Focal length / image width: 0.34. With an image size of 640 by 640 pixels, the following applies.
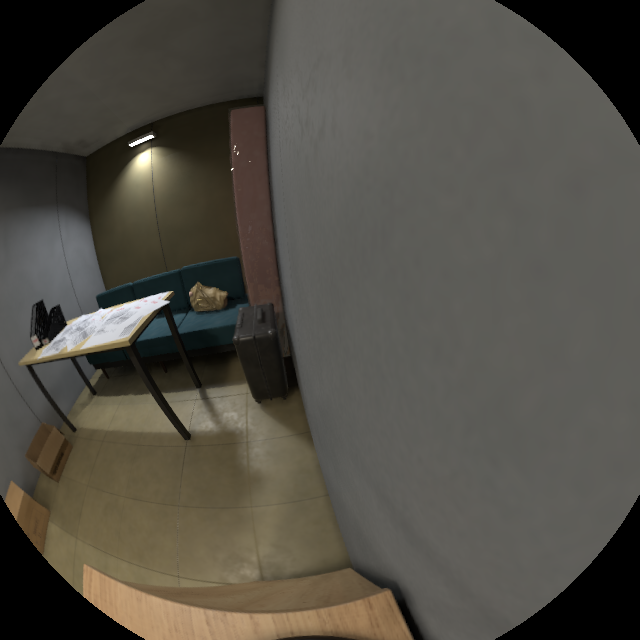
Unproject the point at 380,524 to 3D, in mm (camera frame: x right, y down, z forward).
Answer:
(63, 213, 152)

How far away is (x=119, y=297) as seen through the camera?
1530 millimetres

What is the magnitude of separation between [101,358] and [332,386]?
2239 millimetres

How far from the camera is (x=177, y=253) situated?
6.559 feet

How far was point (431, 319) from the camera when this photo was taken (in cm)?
7.6

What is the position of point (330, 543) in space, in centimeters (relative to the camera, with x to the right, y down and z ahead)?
(4.4, 92.8, 57.2)

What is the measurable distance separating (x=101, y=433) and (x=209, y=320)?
1339mm

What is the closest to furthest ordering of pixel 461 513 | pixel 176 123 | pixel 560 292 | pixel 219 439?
pixel 560 292, pixel 461 513, pixel 219 439, pixel 176 123

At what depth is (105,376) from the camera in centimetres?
146.1

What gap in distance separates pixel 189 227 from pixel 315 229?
7.722 feet

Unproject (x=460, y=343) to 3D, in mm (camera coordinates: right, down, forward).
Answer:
(46, 8, 62)

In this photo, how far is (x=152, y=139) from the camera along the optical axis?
4.237 ft

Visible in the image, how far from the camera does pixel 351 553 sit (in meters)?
0.422

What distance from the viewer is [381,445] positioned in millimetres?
140

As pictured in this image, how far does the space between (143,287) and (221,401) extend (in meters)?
1.333

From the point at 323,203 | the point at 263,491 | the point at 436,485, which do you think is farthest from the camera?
the point at 263,491

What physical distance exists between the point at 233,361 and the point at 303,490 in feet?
3.982

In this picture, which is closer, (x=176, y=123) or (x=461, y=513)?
(x=461, y=513)

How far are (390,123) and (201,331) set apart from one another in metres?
1.644

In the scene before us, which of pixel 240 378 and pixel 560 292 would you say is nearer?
pixel 560 292

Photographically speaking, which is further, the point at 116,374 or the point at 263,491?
the point at 116,374

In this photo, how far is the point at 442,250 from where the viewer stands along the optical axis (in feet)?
0.207

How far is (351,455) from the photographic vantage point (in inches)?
9.40
